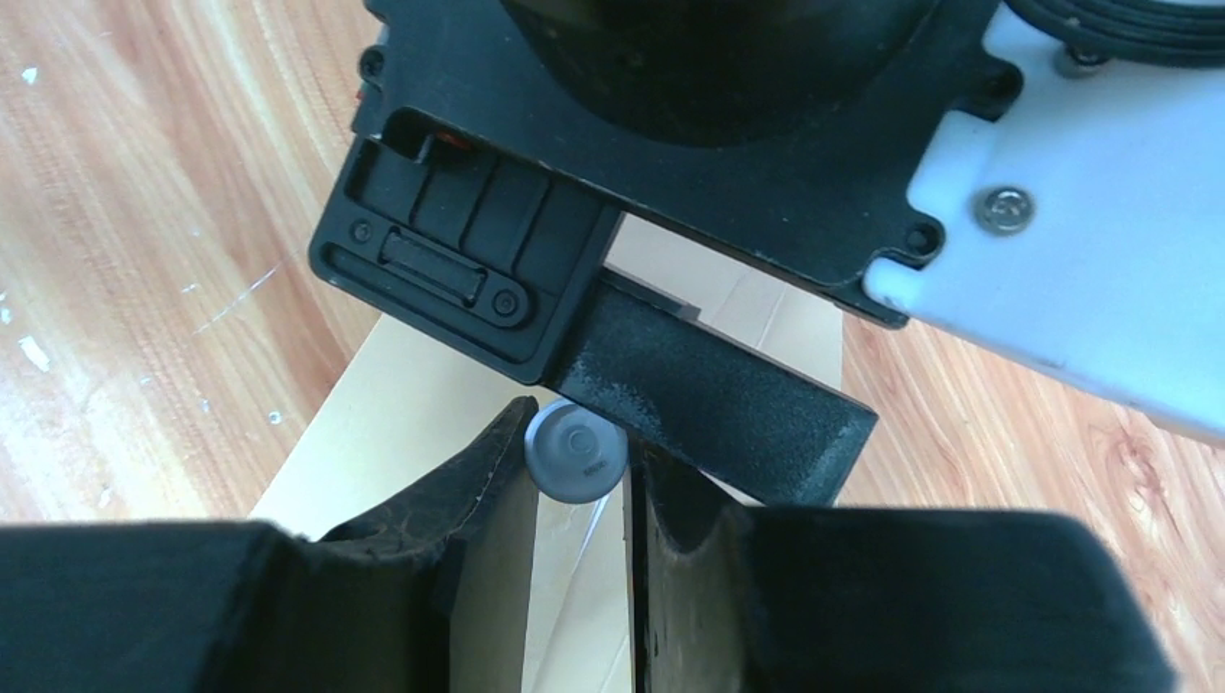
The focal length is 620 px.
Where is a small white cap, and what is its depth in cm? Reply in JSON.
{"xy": [575, 441], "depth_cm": 12.6}
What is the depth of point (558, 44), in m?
0.067
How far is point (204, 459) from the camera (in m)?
0.155
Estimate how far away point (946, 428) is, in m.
0.243
